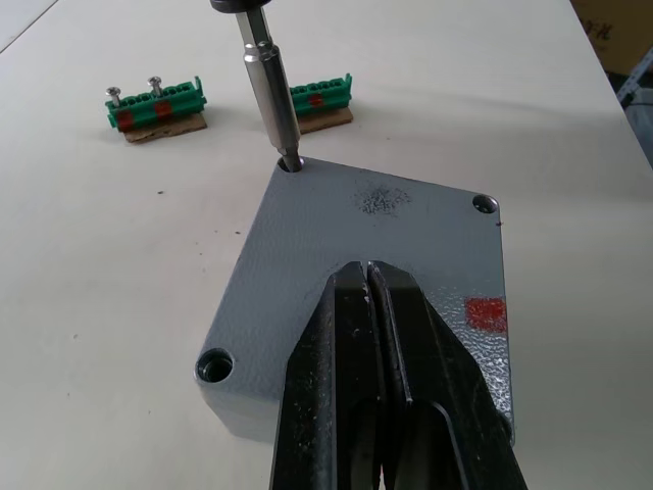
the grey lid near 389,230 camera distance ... 114 mm
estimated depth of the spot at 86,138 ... 207 mm
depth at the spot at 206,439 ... 131 mm
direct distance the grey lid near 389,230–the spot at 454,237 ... 20 mm
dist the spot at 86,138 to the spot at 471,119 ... 216 mm
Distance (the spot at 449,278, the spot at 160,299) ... 112 mm
